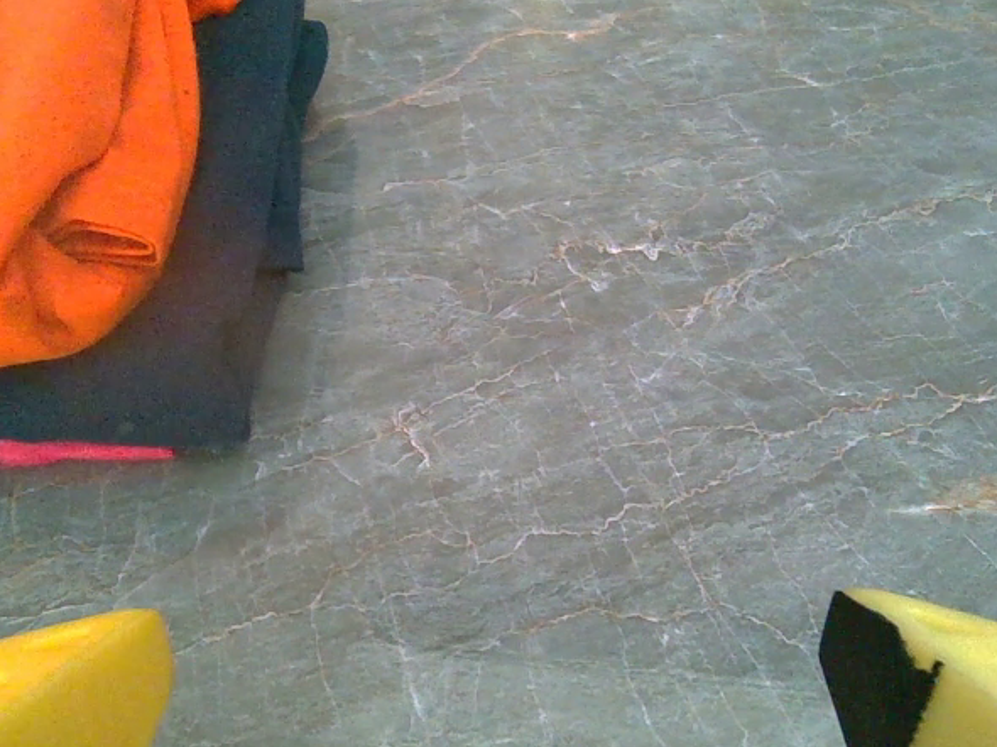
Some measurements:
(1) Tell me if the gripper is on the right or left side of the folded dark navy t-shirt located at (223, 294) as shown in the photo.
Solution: Right
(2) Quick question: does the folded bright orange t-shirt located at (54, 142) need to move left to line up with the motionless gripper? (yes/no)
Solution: No
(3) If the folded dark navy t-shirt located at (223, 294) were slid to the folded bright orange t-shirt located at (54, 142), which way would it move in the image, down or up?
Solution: Up
